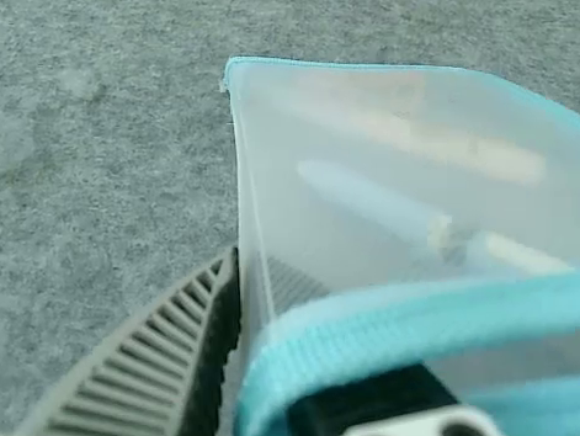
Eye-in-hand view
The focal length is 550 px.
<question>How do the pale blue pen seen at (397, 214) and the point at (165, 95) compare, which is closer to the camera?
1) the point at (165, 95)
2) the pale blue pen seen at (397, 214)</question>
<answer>2</answer>
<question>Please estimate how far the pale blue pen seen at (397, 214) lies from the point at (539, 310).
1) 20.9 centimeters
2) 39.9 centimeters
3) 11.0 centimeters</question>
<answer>3</answer>
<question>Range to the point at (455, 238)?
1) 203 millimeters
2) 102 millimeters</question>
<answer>1</answer>
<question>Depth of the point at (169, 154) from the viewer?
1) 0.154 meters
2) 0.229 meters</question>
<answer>2</answer>
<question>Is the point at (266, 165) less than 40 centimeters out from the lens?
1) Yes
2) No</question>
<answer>1</answer>
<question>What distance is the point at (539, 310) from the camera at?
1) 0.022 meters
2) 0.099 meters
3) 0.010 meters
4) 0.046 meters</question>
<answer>2</answer>
